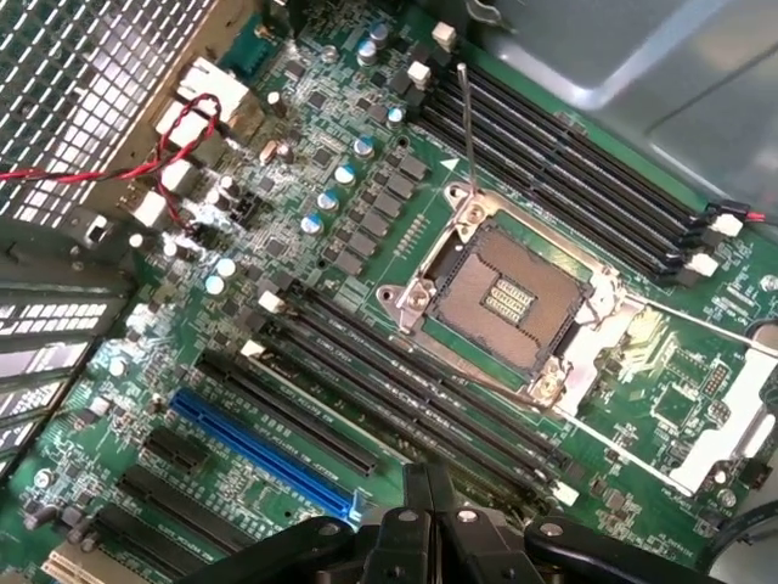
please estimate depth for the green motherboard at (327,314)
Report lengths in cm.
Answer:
21.1
